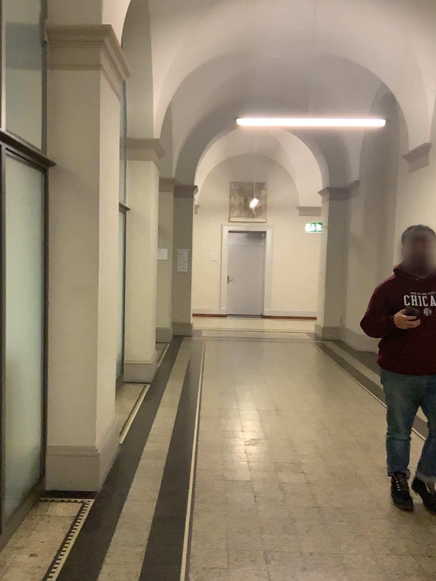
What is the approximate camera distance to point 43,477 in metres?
4.01

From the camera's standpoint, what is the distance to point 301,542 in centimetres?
332

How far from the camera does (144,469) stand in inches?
171

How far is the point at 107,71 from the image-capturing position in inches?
161

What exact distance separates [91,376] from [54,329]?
404mm

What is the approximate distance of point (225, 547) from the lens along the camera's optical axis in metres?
3.22

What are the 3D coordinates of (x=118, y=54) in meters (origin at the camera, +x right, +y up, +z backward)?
(-0.73, 1.74, -4.39)

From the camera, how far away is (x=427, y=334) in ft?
12.4

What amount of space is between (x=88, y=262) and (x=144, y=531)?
172 cm

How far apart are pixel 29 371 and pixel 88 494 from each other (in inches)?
35.4

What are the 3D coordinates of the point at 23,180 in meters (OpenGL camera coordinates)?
(-1.18, 0.66, -3.58)

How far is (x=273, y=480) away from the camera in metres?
4.21

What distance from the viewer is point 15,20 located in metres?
3.29

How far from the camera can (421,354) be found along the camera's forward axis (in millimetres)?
3801

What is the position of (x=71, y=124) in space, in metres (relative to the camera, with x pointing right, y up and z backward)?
(-0.96, 1.08, -3.88)
